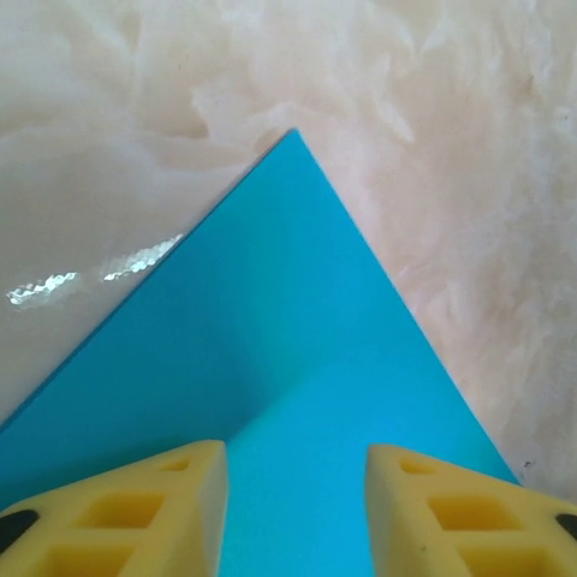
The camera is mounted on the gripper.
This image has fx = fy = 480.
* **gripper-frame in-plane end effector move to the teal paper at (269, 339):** left: 0.6 cm; up: 1.7 cm
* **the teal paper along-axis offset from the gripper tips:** 2.0 cm
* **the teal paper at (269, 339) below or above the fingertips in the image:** above
